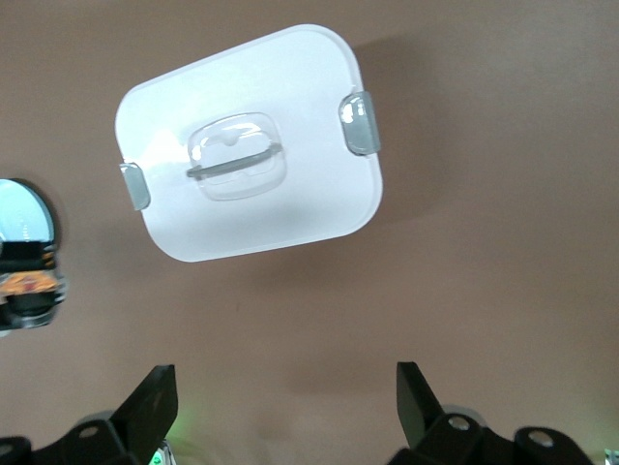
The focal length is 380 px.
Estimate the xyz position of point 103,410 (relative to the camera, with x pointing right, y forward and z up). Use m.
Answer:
(-0.500, 0.891, -0.423)

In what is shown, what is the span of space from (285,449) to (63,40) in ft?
2.886

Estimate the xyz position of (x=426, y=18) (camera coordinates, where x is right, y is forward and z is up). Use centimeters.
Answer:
(15.3, 49.8, 28.8)

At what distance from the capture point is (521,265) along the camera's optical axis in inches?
21.54

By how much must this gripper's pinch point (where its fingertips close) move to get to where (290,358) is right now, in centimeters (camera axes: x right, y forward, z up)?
(-2.9, 53.6, -17.4)

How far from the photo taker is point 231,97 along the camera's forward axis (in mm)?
439

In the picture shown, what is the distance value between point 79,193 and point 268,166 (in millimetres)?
498

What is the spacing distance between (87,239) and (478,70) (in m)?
0.768

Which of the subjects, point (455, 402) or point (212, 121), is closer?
point (212, 121)

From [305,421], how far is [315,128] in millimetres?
576

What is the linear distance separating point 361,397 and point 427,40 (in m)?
0.592

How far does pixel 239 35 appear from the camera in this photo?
568 mm

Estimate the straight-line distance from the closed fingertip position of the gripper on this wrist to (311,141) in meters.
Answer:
0.311

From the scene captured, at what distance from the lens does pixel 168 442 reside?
85.6 centimetres

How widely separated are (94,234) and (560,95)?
830 mm

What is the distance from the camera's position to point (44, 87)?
691mm

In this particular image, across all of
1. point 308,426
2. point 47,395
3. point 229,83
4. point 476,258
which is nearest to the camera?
point 229,83

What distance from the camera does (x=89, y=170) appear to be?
71.4 centimetres

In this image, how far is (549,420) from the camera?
0.597 metres

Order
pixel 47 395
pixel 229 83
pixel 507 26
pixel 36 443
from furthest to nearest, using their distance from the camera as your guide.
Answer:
pixel 36 443, pixel 47 395, pixel 507 26, pixel 229 83

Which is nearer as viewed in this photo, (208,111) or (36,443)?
(208,111)

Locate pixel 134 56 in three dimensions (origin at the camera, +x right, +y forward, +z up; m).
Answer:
(-0.297, 0.623, 0.298)

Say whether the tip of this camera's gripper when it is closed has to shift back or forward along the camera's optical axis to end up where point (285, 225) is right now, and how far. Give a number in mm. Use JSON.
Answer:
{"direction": "forward", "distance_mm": 301}

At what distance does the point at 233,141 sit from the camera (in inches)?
17.85

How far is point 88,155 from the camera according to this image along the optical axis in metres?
0.705

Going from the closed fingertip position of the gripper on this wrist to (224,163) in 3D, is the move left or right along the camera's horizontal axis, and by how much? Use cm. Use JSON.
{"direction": "left", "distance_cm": 9.7}

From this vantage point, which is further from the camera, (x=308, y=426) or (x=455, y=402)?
(x=308, y=426)
